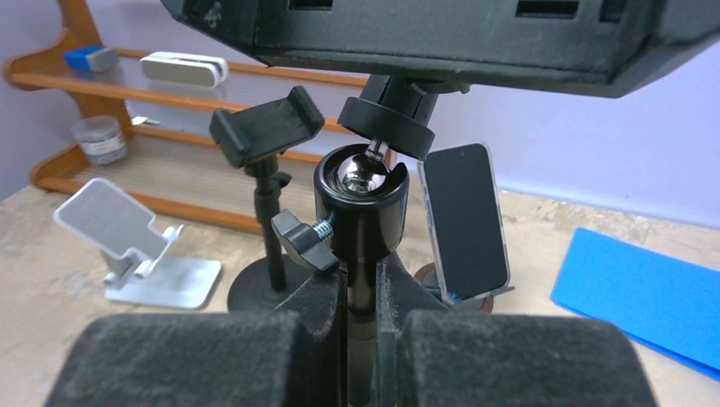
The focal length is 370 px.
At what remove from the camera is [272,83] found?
49.9 centimetres

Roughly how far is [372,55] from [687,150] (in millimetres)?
634

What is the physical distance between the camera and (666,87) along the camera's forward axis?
0.47 meters

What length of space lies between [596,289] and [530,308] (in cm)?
9.1

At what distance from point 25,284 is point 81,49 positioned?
1.045 ft

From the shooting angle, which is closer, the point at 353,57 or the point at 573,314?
the point at 353,57

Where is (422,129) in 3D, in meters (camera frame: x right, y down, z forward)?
(0.015, -0.021, 0.098)

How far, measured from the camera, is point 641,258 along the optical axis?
47.3 centimetres

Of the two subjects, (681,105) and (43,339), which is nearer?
(43,339)

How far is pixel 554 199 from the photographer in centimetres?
58.9

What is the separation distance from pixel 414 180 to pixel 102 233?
1.374ft

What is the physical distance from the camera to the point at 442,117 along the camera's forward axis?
568 millimetres

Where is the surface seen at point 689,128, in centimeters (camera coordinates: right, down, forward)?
(43.6, -11.0, 49.4)

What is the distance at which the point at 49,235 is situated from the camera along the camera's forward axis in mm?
464

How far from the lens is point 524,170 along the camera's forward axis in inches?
23.17

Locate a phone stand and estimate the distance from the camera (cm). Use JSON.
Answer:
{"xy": [360, 212], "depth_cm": 10.0}

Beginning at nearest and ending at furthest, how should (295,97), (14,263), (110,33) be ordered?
(295,97)
(14,263)
(110,33)

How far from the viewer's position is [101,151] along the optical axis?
1.797ft
